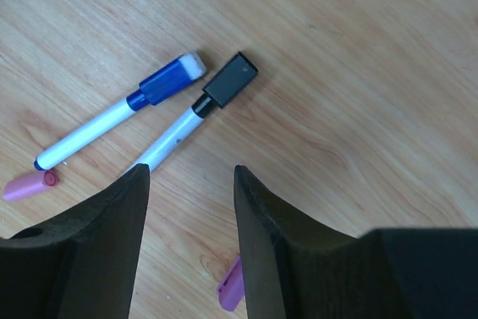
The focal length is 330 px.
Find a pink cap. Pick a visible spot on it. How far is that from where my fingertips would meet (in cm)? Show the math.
Where the fingertips would meet: pixel (190, 174), depth: about 14.9 cm
Pink cap: pixel (36, 183), depth: about 18.3 cm
Ahead = object depth - fingertip depth = 18.3 - 14.9 = 3.4 cm
Right of the fingertips: about -8.7 cm
Down from the fingertips: about 1.0 cm
Straight-line distance = sqrt(ahead^2 + right^2 + down^2) = sqrt(3.4^2 + (-8.7)^2 + 1.0^2) = 9.4 cm
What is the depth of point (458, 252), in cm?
3.3
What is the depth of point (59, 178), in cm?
19.1
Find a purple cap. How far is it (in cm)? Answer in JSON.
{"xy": [230, 289], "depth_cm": 18.5}
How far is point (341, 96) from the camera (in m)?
0.149
